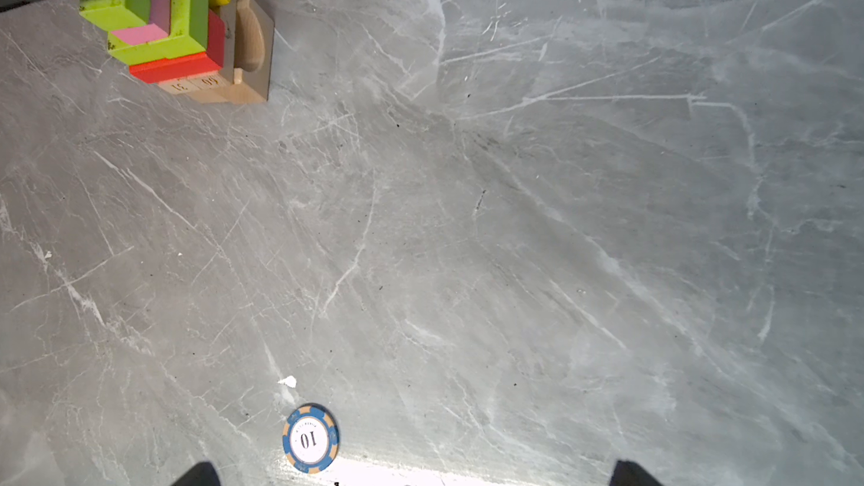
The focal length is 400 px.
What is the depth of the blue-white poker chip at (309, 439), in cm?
27.4
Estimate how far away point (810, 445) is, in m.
0.198
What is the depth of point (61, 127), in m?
0.348
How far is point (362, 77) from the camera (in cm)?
27.8
